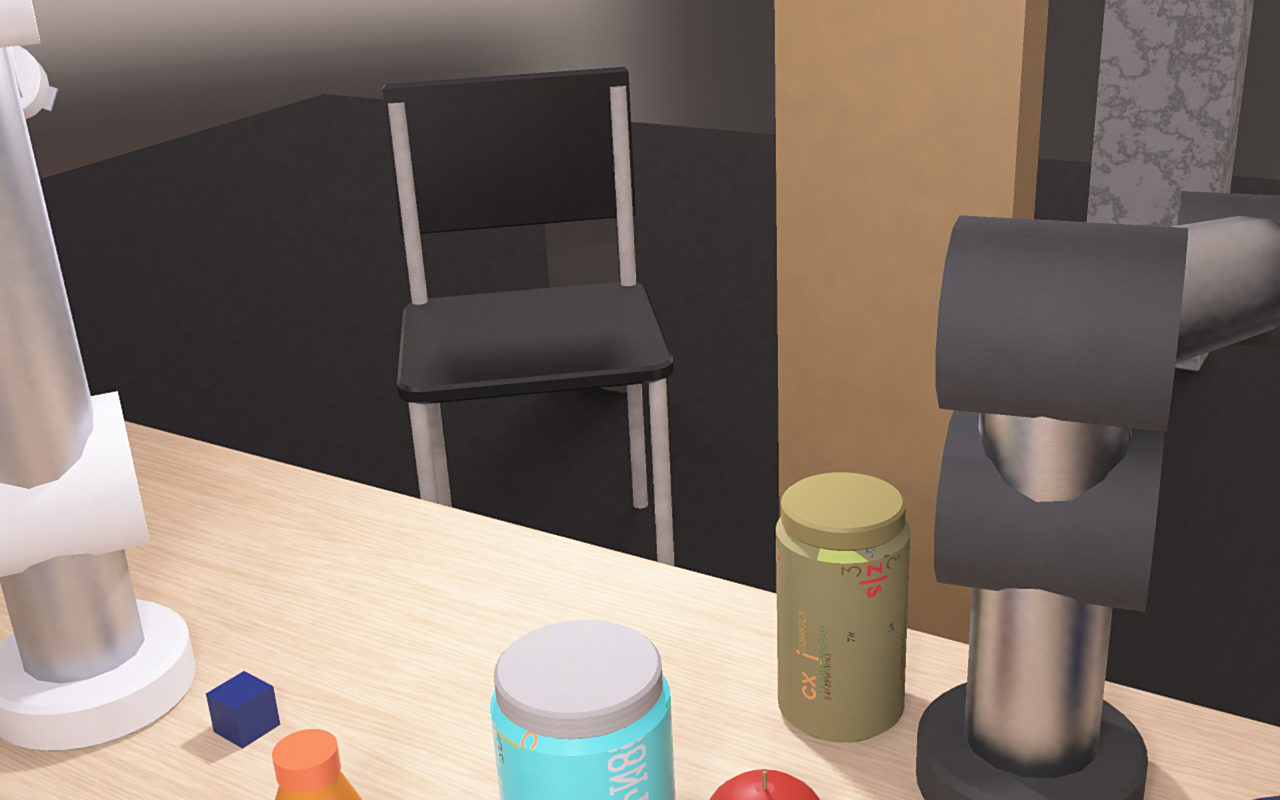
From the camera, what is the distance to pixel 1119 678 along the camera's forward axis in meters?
2.180

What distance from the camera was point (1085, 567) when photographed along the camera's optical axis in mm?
691

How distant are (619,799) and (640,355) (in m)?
1.623

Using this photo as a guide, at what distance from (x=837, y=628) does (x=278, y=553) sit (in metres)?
0.487

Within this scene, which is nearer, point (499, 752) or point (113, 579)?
point (499, 752)

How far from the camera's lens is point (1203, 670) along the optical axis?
2.188m

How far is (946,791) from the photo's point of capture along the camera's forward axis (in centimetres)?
77.1

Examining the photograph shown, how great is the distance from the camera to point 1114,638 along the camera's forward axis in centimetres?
227.8

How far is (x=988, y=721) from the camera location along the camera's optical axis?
0.767 metres

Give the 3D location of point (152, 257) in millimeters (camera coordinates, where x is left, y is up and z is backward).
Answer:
(1522, 445, -4401)

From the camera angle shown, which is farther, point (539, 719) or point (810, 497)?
point (810, 497)

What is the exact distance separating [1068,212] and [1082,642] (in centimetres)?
386.2

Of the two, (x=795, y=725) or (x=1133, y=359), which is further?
(x=795, y=725)

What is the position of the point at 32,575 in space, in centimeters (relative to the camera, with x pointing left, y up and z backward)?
(36.9, -10.7, -85.7)

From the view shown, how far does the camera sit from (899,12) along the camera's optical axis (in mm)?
1673

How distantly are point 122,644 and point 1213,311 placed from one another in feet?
2.238

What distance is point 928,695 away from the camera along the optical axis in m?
0.892
